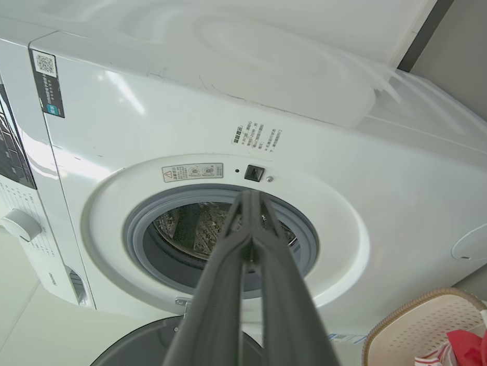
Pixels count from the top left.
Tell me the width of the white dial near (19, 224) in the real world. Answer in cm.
5.3 cm
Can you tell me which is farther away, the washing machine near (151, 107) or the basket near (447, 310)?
the basket
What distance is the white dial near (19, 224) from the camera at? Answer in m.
0.381 m
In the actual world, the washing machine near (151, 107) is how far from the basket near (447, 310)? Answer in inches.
21.6 in
